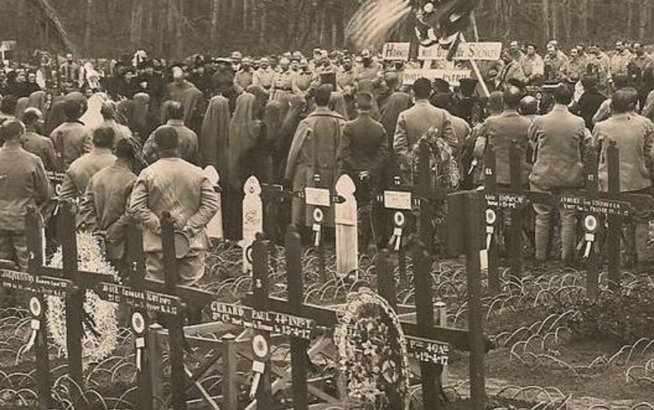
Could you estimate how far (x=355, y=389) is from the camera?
7.02 m

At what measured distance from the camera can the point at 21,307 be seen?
457 inches

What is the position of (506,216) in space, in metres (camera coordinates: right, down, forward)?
(1.72, 0.11, 12.36)

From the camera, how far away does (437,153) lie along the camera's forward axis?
12036 millimetres

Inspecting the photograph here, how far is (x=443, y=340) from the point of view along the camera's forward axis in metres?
6.86

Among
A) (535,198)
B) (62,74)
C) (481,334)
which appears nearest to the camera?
(481,334)

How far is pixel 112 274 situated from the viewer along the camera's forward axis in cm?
906

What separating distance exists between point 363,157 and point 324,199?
2.05m

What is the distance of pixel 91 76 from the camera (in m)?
13.6

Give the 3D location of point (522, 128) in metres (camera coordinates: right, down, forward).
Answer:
(1.84, -0.72, 12.15)

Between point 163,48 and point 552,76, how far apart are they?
394 cm

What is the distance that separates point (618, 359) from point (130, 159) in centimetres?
405

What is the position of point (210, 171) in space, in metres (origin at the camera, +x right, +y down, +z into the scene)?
(-0.98, -0.28, 10.95)

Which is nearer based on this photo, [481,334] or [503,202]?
[481,334]

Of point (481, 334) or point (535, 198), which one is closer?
point (481, 334)

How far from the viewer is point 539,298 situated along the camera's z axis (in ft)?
36.6

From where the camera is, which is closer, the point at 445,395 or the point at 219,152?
the point at 445,395

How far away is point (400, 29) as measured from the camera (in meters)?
12.6

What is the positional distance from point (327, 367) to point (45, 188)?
331cm

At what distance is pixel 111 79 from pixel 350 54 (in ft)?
8.21

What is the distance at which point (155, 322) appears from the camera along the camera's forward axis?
337 inches

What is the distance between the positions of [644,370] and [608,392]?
1.45 ft

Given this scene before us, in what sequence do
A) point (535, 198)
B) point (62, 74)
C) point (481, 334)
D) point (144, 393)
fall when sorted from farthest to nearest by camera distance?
1. point (62, 74)
2. point (535, 198)
3. point (144, 393)
4. point (481, 334)
